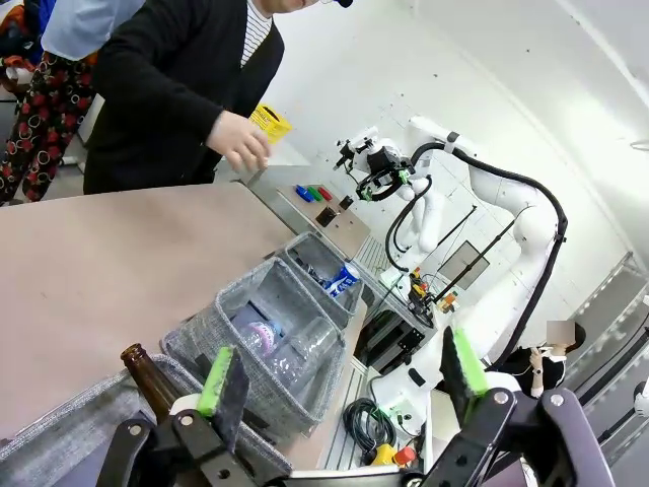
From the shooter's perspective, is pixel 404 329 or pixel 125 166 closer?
pixel 125 166

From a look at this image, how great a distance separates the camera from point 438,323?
204.3 centimetres

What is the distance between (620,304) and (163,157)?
3771 mm

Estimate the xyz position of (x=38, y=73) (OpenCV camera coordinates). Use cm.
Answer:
(-102.3, -62.5, 90.7)

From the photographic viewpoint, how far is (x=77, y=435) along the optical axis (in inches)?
10.61

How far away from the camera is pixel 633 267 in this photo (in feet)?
9.62

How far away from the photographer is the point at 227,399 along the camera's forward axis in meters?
0.11

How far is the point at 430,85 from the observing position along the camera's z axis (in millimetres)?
3208

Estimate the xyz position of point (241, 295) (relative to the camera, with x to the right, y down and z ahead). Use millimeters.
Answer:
(-134, 75, 579)

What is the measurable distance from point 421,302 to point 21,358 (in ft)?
6.80

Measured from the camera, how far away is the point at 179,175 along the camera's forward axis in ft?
2.89

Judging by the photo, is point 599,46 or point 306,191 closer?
point 599,46

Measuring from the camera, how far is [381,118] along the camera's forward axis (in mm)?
3392

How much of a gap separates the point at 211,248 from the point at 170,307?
0.23 m

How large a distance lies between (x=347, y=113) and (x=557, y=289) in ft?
9.26

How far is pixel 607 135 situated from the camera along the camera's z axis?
207.1cm

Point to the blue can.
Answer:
[342,279]

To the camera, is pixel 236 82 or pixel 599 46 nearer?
pixel 236 82
